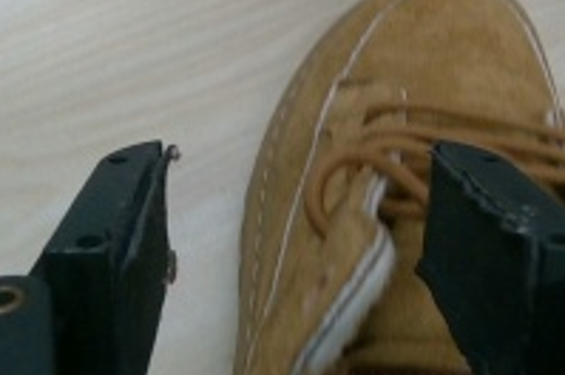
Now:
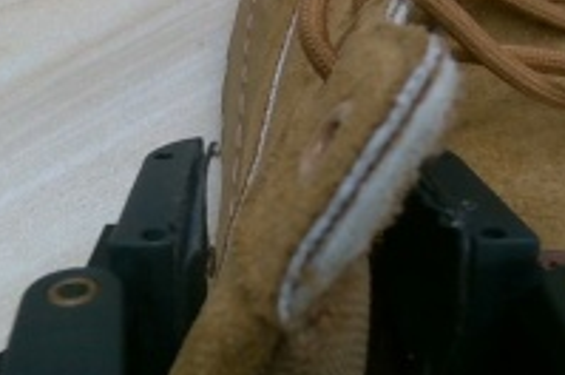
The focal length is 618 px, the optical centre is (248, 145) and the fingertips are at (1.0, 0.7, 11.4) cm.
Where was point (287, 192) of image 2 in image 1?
[295, 323]
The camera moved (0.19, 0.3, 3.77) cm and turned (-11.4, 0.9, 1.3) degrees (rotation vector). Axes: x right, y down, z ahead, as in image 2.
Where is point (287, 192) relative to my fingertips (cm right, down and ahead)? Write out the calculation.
Match in image 1: (295, 323)
Lens distortion: small
Corrected for the turn = (295, 323) rotated by (11.4, -0.9, -1.3) degrees = (286, 194)
Shift in y = 194 - 192 = 2 px, too small to triangulate
Depth by eye: about 7.0 cm
Right of the camera = (x - centre x) * depth / focal length = (287 - 248) * 7.0 / 618 = 0.4 cm
Down from the camera = (y - centre y) * depth / focal length = (192 - 145) * 7.0 / 618 = 0.5 cm
Offset = (right, down, depth) - fingertips = (0.4, 0.5, 7.0) - (1.0, 0.7, 11.4) = (-0.6, -0.2, -4.4) cm
Would the fingertips close on that exact spot? maybe
